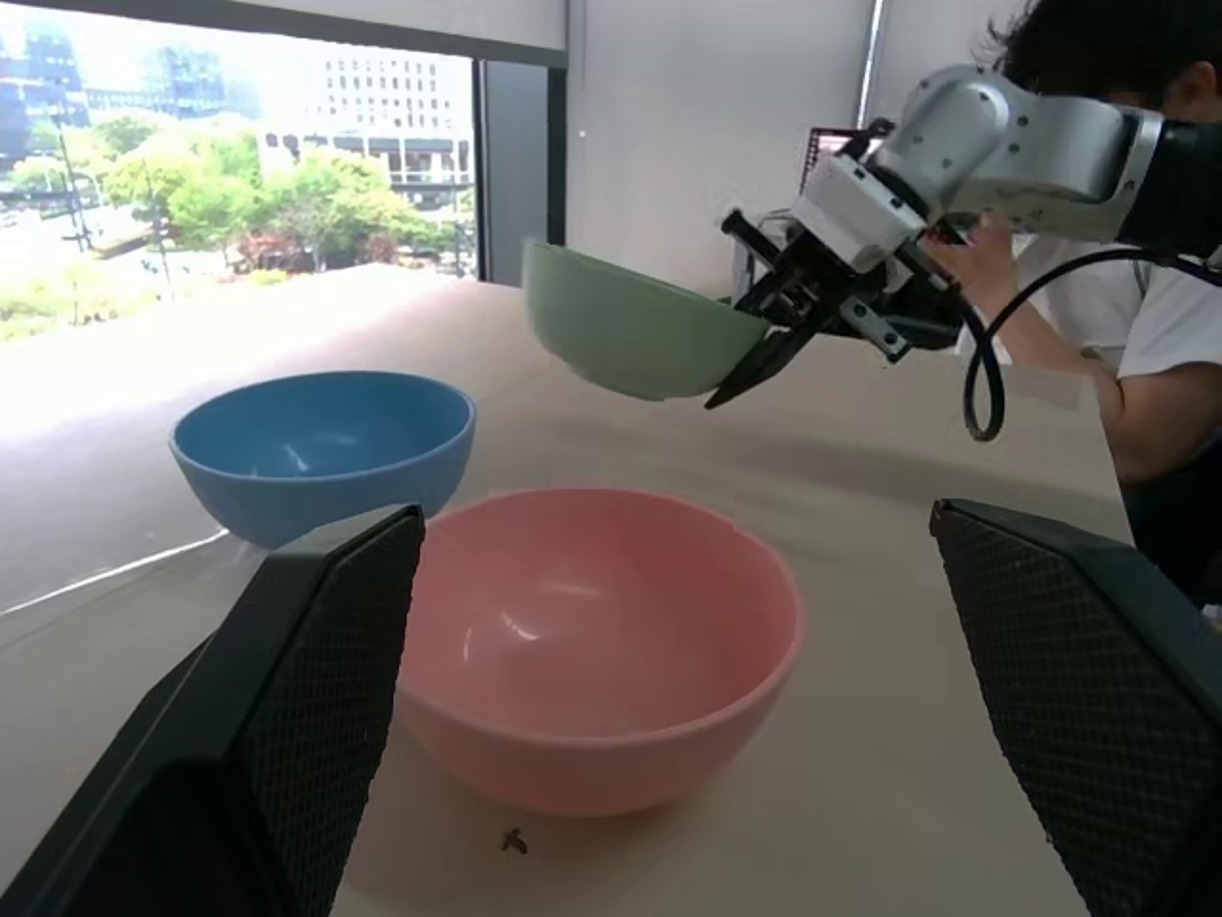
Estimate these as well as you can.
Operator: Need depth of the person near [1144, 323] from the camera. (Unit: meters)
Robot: 0.808 meters.
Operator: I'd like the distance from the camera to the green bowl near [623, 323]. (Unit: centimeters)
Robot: 36.5 centimeters.
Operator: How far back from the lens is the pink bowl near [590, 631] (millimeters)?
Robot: 301 millimeters.
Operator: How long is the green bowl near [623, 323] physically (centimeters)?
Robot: 11.5 centimeters.
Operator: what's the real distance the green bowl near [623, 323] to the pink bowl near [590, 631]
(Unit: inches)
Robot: 5.9 inches.
